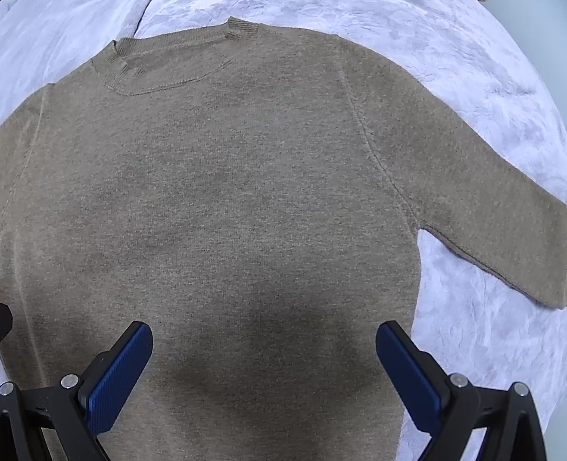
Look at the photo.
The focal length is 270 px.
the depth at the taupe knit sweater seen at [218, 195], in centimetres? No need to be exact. 18
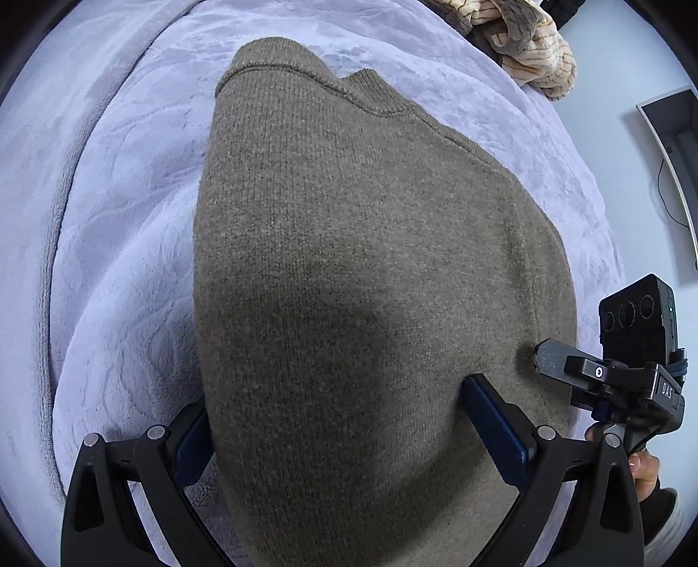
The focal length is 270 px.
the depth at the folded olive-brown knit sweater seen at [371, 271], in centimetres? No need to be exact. 9
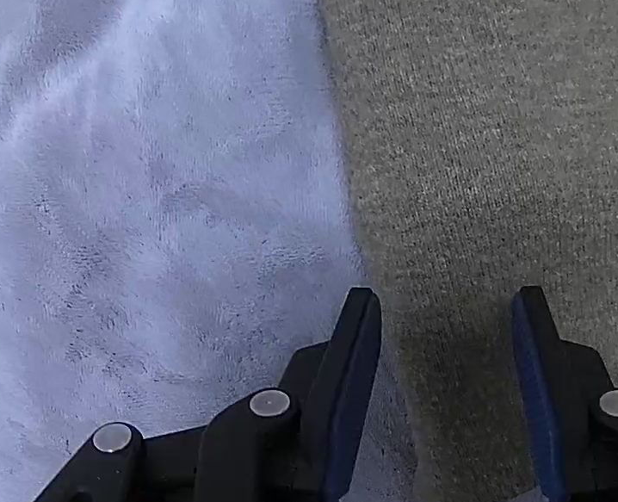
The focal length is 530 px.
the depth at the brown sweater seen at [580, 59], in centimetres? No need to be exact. 13
